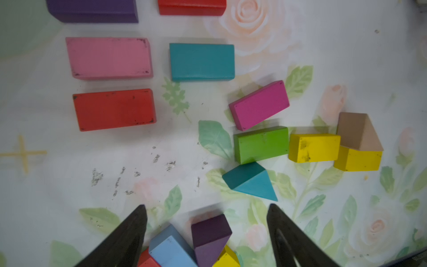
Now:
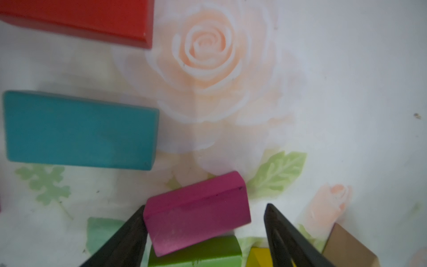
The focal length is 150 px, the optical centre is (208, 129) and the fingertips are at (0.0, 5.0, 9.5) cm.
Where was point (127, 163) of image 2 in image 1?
[223, 75]
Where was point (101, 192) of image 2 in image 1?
[204, 104]
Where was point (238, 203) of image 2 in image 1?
[281, 93]
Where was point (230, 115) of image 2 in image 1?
[265, 47]
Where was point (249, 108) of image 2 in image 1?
[275, 41]
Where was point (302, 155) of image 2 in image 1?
[310, 67]
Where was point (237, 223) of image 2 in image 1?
[283, 106]
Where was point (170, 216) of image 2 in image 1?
[246, 105]
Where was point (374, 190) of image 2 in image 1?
[361, 86]
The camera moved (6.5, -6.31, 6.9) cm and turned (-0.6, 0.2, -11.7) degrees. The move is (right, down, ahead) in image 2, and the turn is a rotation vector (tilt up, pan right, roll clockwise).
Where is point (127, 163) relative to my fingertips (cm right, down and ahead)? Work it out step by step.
Same point in image 1: (223, 75)
Lens distortion: small
Corrected for the turn = (223, 75) rotated by (0.6, -0.2, 11.7) degrees = (233, 77)
Shift in x = 233 − 127 = 106 px
Pixels from centre = 233 − 208 = 25 px
Depth = (focal length × move right − pixels from centre × move ahead) ÷ shift = (150 × 6.5 − 25 × 6.9) ÷ 106 = (975 − 172.5) ÷ 106 = 802.5 ÷ 106 = 7.6 cm
Right of the camera = (x − centre x) × depth ÷ focal length = (127 − 208) × 7.6 ÷ 150 = -4.1 cm
Down from the camera = (y − centre y) × depth ÷ focal length = (163 − 129) × 7.6 ÷ 150 = 1.7 cm
From the fingertips = (right, down, depth) − fingertips = (-4.1, 1.7, 7.6) − (0.0, 5.0, 9.5) = (-4.1, -3.3, -1.9) cm
Between the fingers? no
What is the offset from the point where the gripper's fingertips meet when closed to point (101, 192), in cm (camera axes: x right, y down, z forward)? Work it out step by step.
Same point in image 1: (204, 104)
Lens distortion: small
Corrected for the turn = (204, 104) rotated by (0.6, -0.2, 11.7) degrees = (209, 102)
Shift in x = 209 − 101 = 108 px
Pixels from centre = 209 − 208 = 1 px
Depth = (focal length × move right − pixels from centre × move ahead) ÷ shift = (150 × 6.5 − 1 × 6.9) ÷ 108 = (975 − 6.9) ÷ 108 = 968.1 ÷ 108 = 9.0 cm
Right of the camera ≈ -6.4 cm
Down from the camera ≈ 3.5 cm
From the fingertips = (right, down, depth) − fingertips = (-6.4, 3.5, 9.0) − (0.0, 5.0, 9.5) = (-6.4, -1.5, -0.5) cm
Between the fingers? no
